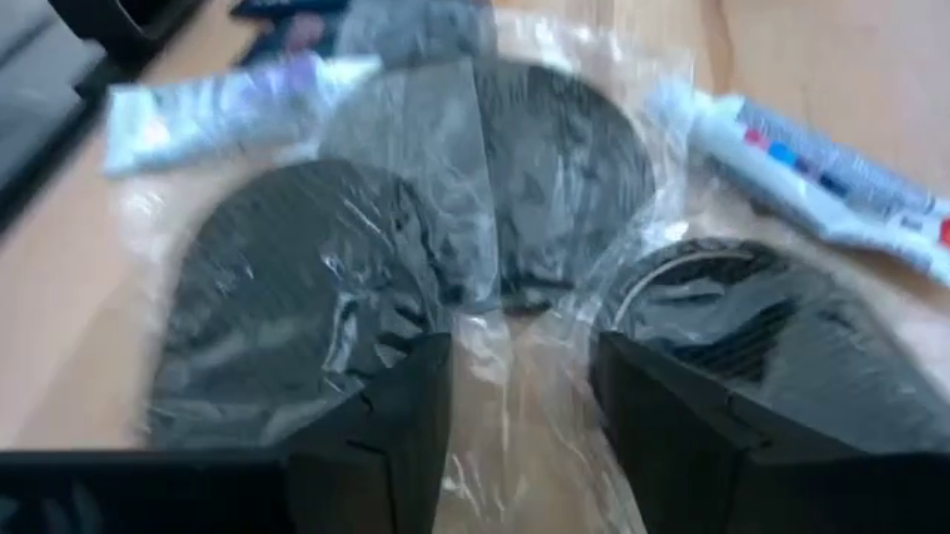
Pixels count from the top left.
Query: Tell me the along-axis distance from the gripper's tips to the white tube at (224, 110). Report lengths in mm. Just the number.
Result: 70
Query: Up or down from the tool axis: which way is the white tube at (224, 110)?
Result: up
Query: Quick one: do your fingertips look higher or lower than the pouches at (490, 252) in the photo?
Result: lower
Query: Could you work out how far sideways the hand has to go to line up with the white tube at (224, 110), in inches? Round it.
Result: 4 left
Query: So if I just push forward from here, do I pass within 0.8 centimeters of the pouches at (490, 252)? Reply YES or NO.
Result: NO
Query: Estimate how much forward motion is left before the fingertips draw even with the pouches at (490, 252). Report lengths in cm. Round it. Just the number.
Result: 2
